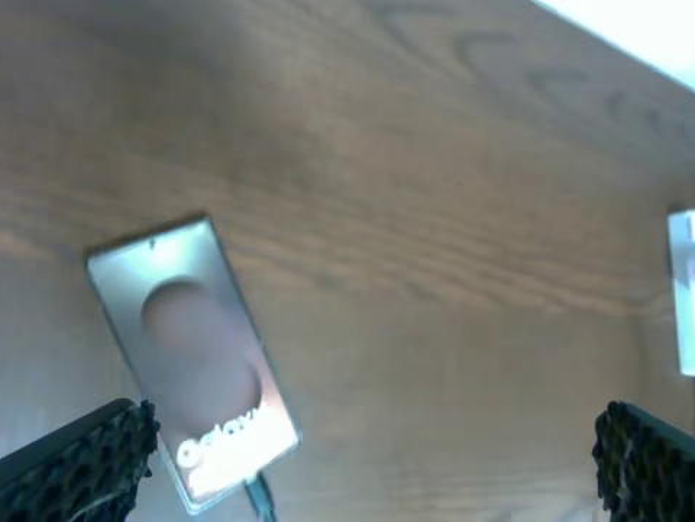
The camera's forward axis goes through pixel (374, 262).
- Assuming the axes x right, y up, z backward, what is the location of the phone in inches relative to the camera?
= (-5.1, -0.5, -11.2)
